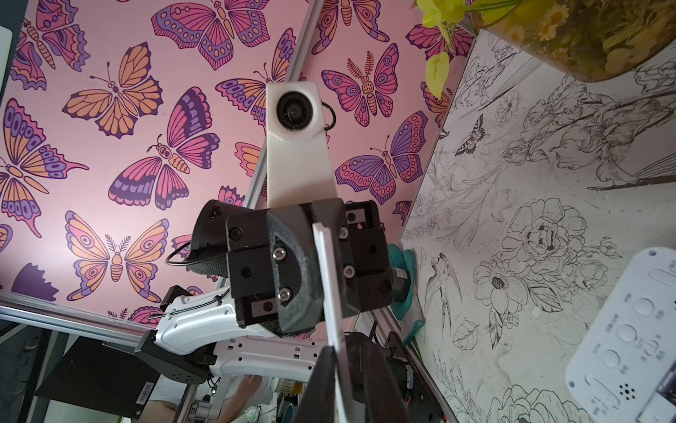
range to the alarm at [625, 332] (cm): 21.0
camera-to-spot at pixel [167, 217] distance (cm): 69.2
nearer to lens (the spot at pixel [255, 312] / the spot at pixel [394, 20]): spot at pixel [255, 312]
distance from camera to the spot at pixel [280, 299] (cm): 15.1
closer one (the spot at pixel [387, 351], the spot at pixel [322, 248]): spot at pixel [322, 248]
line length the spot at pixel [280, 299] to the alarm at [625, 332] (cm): 26.8
